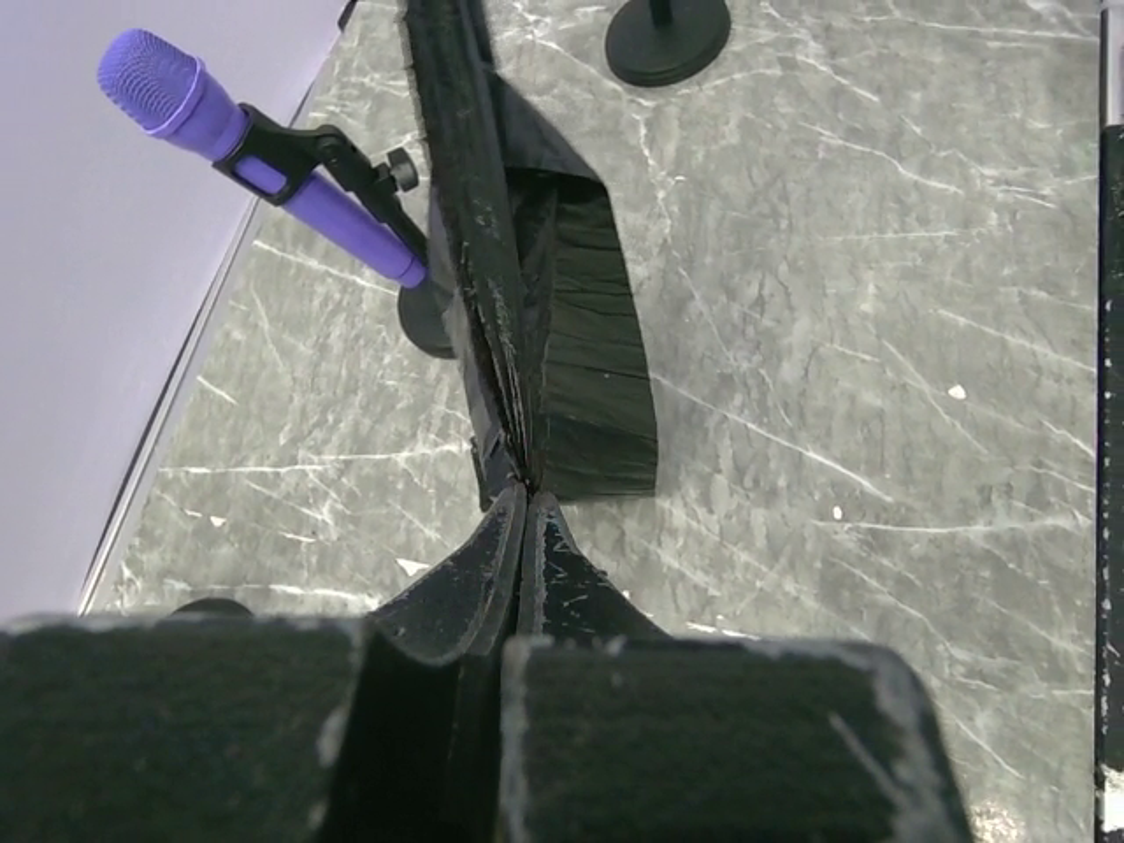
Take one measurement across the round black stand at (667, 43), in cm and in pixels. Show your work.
True span ≈ 10.6 cm
Endpoints: (606, 43), (726, 43)
Span in pixels = 726 - 606 = 120 px
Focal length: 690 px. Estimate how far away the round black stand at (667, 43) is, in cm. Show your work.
Distance from the camera = focal length · true span / span in pixels = 690 · 10.6 / 120 = 61.0 cm
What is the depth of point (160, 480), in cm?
61.8
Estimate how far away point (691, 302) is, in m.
0.51
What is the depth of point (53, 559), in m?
0.60
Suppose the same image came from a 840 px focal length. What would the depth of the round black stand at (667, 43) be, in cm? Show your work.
Distance from the camera = focal length · true span / span in pixels = 840 · 10.6 / 120 = 74.2 cm
